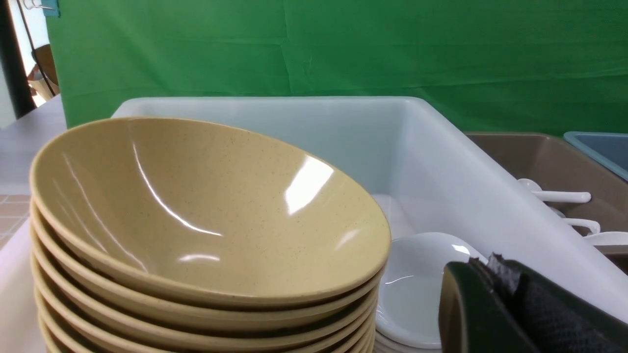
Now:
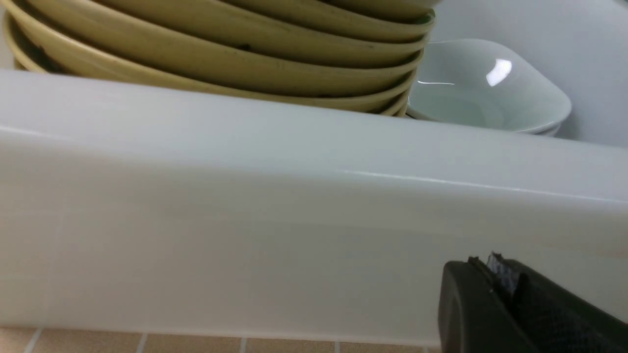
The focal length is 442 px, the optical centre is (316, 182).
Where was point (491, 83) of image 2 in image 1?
hidden
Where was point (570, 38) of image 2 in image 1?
[503, 230]
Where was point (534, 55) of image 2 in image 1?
[480, 238]
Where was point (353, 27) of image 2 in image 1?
[308, 339]
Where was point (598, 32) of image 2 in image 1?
[522, 229]
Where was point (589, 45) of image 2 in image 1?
[518, 239]
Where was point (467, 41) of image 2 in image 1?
[423, 233]
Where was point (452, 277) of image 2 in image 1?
on the gripper
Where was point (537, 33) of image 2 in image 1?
[479, 219]
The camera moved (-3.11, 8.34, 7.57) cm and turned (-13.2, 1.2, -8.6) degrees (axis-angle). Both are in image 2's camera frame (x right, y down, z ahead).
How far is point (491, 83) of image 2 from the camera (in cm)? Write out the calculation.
Match in image 1: hidden, so can't triangulate
Estimated depth ≈ 36.2 cm
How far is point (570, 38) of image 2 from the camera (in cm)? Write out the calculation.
Match in image 1: (503, 230)
Lens distortion: small
Without the rotation = (503, 230) rotated by (13.2, -1.2, 8.6) degrees = (490, 155)
Parallax in y = 155 − 38 = 117 px
Pixels from centre = 155 − 182 = -27 px
Depth = (focal length × move down − pixels from centre × move ahead) ÷ parallax = (442 × 8.34 − (-27) × 7.57) ÷ 117 = (3686.28 − (-204.39)) ÷ 117 = 3890.67 ÷ 117 = 33.3 cm
